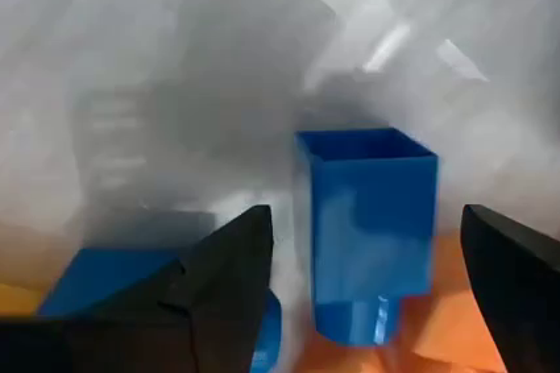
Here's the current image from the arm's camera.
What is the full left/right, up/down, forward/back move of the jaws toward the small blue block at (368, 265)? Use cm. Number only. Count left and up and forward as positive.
(-0.1, -0.9, -0.3)

